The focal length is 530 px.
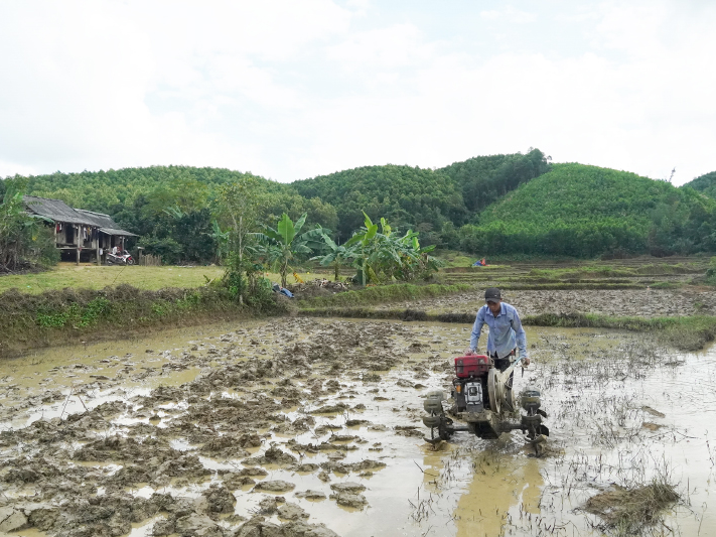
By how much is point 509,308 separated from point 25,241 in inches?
850

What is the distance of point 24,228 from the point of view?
828 inches

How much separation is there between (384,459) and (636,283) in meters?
26.6

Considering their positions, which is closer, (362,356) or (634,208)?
(362,356)

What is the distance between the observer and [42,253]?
2290 cm

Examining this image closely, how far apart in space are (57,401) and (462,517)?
6.19 meters

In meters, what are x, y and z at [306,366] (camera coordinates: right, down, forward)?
(-1.01, 1.91, 10.29)

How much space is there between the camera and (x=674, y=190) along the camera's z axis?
204 feet

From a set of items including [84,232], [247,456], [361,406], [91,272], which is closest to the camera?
[247,456]

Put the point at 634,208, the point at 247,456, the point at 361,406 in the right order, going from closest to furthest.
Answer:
the point at 247,456 < the point at 361,406 < the point at 634,208

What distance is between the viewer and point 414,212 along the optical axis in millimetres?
64826

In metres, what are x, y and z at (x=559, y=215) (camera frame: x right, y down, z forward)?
(23.63, -6.27, 62.20)

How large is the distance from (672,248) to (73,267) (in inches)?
1744

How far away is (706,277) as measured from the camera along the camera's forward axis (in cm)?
2732

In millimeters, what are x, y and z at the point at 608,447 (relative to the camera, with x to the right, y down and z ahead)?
(2725, 1949, 5770)

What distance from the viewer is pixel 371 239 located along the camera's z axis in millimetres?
22670

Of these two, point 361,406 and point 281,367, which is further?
point 281,367

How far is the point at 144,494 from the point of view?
15.2ft

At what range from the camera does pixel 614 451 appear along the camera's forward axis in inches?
222

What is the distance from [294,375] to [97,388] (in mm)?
3236

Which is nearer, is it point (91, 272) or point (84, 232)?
point (91, 272)

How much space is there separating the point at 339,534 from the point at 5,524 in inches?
102

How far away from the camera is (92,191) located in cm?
5366
